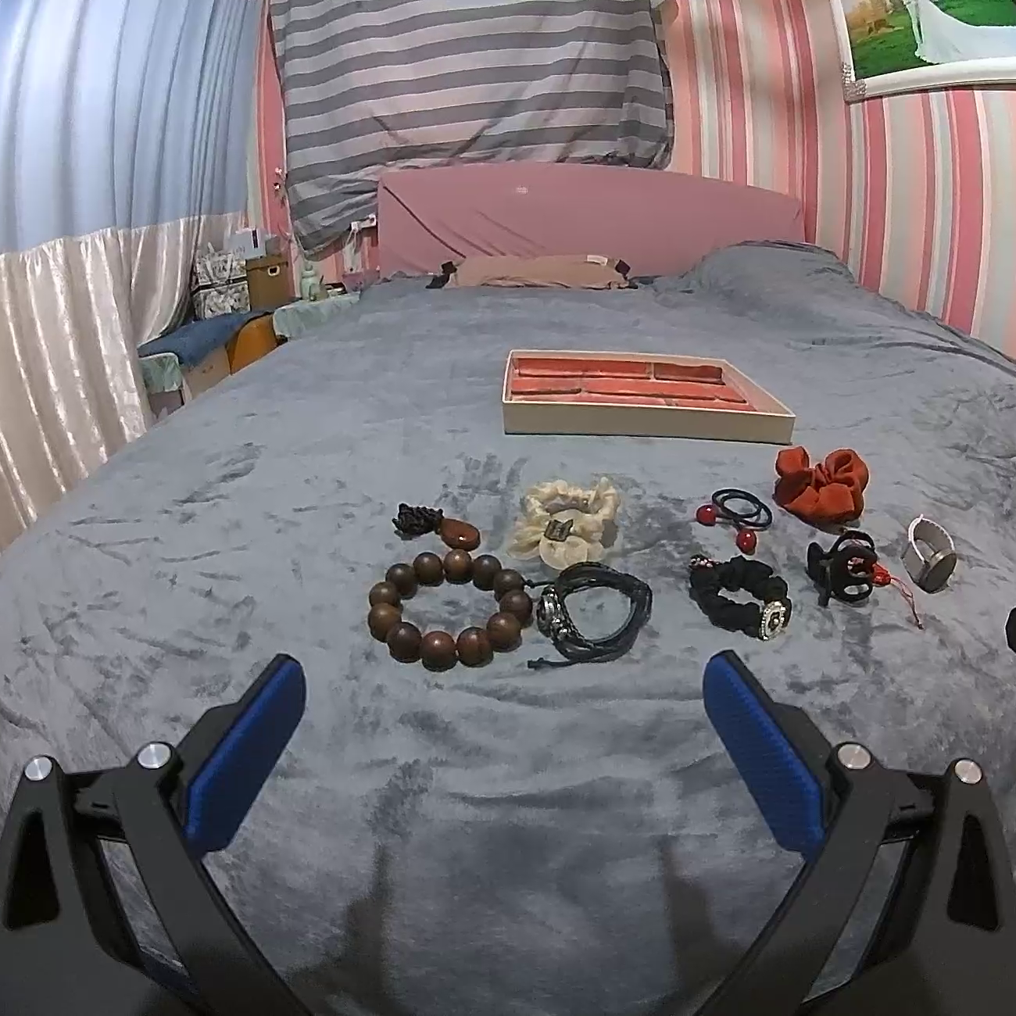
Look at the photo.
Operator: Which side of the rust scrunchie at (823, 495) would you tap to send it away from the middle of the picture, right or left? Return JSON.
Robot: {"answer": "left"}
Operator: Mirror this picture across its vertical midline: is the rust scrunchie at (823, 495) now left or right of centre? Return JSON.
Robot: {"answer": "left"}
